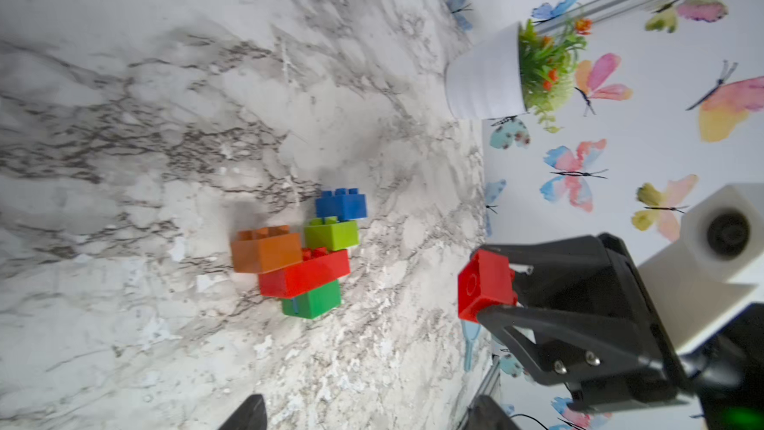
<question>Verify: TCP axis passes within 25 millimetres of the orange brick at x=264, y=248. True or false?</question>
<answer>false</answer>
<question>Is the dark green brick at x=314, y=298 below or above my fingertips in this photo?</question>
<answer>above</answer>
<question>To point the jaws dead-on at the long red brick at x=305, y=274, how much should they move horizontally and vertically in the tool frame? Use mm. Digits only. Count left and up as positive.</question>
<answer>[42, -21]</answer>
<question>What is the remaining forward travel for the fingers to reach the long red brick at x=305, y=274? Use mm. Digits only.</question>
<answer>107</answer>
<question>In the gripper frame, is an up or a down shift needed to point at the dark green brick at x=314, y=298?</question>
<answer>down</answer>
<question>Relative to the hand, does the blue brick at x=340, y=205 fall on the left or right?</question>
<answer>left</answer>
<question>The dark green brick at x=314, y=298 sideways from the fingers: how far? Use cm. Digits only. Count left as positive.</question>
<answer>3.7</answer>
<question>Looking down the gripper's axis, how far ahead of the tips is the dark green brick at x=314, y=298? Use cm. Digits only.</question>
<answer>10.5</answer>
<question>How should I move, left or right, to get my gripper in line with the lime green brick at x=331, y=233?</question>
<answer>left</answer>
